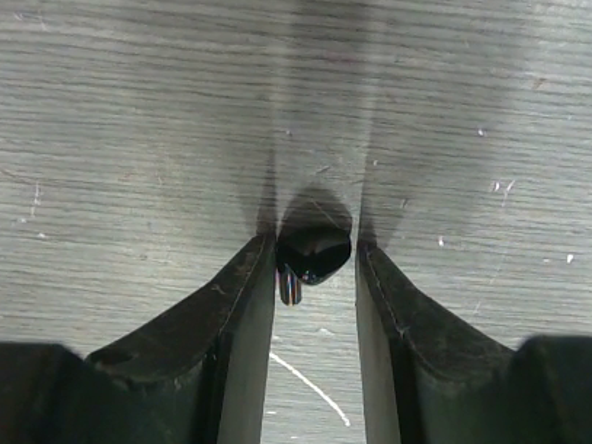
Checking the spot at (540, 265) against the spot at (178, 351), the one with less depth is the spot at (178, 351).
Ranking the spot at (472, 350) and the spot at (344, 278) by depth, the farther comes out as the spot at (344, 278).
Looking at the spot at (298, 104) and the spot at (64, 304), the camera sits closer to the spot at (298, 104).
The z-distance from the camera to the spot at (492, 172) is 12.6 centimetres.
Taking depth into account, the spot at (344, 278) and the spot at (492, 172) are 5.2 centimetres apart.
